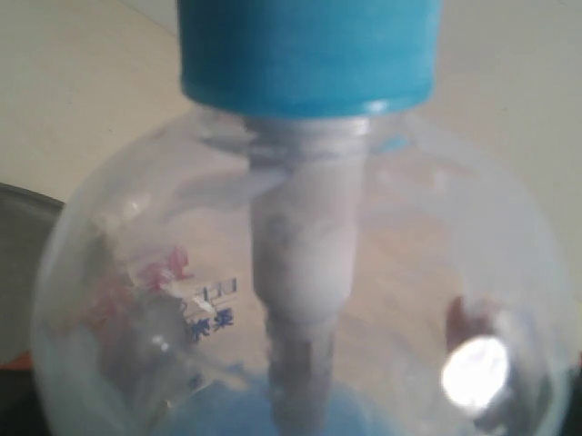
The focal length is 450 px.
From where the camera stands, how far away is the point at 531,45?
383mm

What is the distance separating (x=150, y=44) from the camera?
0.51 metres

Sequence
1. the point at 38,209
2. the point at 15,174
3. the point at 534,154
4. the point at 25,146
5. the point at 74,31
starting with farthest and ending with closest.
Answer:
the point at 74,31, the point at 534,154, the point at 25,146, the point at 15,174, the point at 38,209

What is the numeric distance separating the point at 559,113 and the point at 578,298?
0.597 feet

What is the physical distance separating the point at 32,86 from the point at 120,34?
0.545 ft

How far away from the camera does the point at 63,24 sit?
0.47 m

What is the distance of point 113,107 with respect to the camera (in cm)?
38.6

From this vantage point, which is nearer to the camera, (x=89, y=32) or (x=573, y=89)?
(x=573, y=89)

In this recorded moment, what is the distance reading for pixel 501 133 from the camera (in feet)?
1.38

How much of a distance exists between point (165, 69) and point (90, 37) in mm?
81

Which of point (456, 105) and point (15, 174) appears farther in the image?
point (456, 105)

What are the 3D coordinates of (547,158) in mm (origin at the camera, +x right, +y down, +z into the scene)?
(233, -38, 410)

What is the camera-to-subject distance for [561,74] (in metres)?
0.38

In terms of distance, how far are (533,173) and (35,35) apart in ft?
1.59

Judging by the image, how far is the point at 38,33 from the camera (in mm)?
435

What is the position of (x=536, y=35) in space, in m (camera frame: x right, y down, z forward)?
(0.205, -0.138, 0.378)

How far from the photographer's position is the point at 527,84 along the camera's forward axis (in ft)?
1.30

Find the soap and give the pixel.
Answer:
(227, 409)
